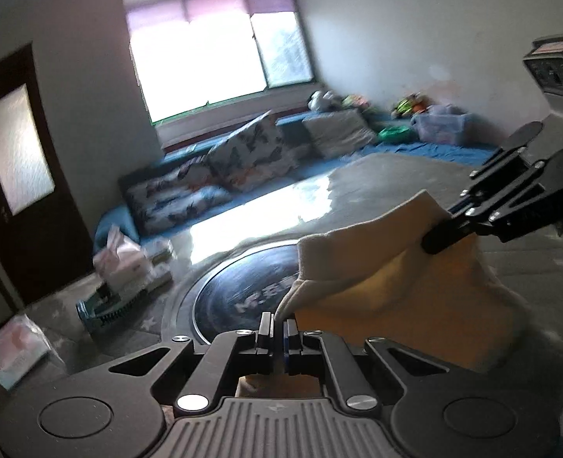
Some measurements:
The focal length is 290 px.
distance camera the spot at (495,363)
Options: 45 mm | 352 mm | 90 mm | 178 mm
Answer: 178 mm
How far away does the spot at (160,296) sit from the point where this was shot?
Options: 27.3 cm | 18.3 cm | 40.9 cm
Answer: 40.9 cm
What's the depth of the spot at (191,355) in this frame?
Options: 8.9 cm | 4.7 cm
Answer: 8.9 cm
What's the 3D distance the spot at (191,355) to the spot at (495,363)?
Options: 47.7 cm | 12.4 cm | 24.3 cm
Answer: 24.3 cm
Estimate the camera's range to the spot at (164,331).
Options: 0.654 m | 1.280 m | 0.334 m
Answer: 0.334 m
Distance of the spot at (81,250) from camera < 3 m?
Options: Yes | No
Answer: Yes
